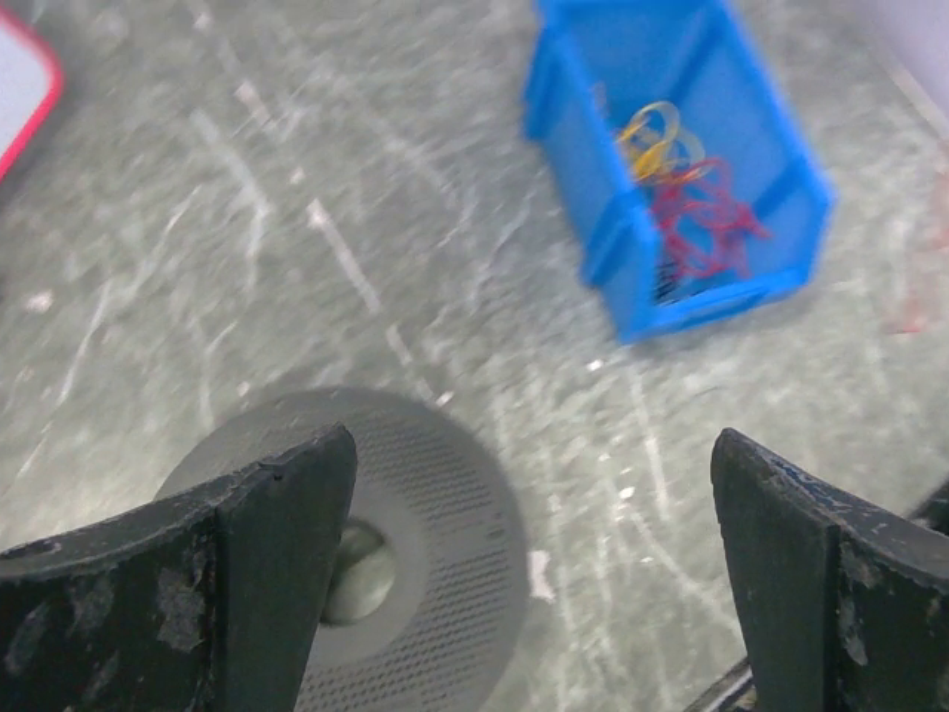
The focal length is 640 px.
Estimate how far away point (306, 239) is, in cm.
45.5
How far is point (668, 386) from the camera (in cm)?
48.2
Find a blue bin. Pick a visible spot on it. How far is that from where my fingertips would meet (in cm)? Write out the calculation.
Where the fingertips would meet: at (531, 435), depth ≈ 14.9 cm
Blue bin: at (630, 52), depth ≈ 50.7 cm
Ahead = object depth − fingertip depth = 50.7 − 14.9 = 35.8 cm
Right of the fingertips ≈ 6.5 cm
Down from the fingertips ≈ -26.2 cm
Straight-line distance = √(ahead² + right² + down²) = √(35.8² + 6.5² + (-26.2)²) = 44.8 cm
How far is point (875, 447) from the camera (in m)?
0.507
